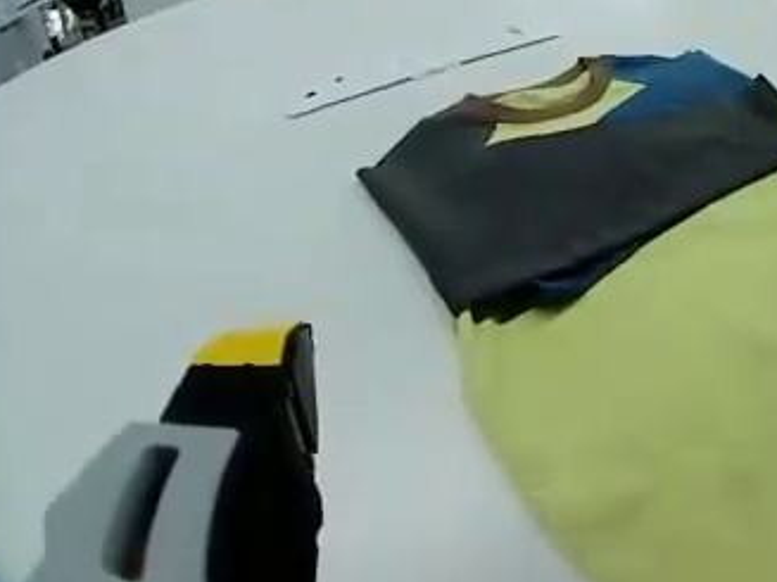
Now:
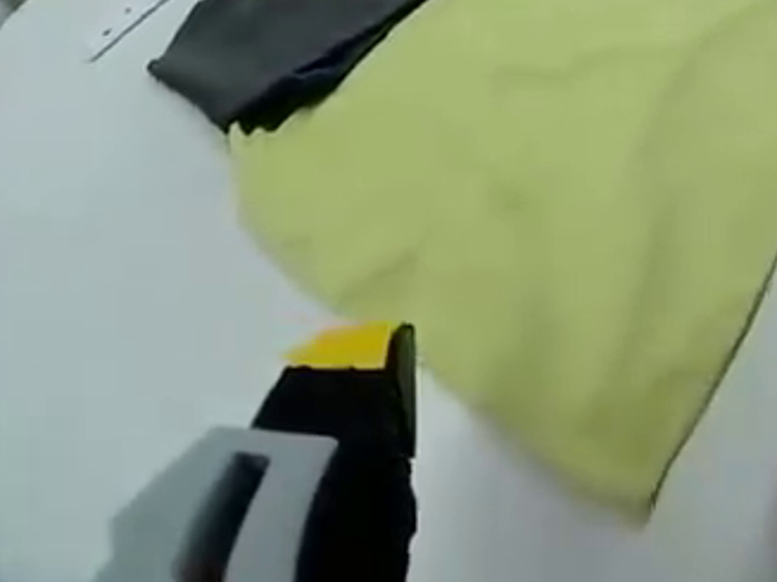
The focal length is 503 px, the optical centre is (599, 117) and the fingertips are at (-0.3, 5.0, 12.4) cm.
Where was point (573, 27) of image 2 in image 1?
out of view
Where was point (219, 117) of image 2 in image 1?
[448, 294]
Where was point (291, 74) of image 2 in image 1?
[533, 279]
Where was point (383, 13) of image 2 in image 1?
[632, 228]
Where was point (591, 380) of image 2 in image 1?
out of view
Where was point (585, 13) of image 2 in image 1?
out of view
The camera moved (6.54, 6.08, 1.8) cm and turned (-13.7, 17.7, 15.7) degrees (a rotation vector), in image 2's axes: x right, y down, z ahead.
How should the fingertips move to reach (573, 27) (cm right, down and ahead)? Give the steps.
In image 1: out of view, so can't triangulate
Estimated depth ~ 26.3 cm
Right of the camera = (x - centre x) * depth / focal length = (573 - 599) * 26.3 / 503 = -1.4 cm
Down from the camera = (y - centre y) * depth / focal length = (27 - 117) * 26.3 / 503 = -4.7 cm
Offset = (right, down, depth) - fingertips = (-1.4, -4.7, 26.3) - (-0.3, 5.0, 12.4) = (-1.1, -9.7, 13.9) cm
Between the fingers? no
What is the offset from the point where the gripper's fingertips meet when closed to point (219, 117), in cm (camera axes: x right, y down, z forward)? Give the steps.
In image 1: (448, 294)
Lens distortion: too large to triangulate
Estimated depth ~ 19.8 cm
Right of the camera ~ -19.0 cm
Down from the camera ~ 0.0 cm
Offset = (right, down, depth) - fingertips = (-19.0, 0.0, 19.8) - (-0.3, 5.0, 12.4) = (-18.7, -5.0, 7.4) cm
Between the fingers? no
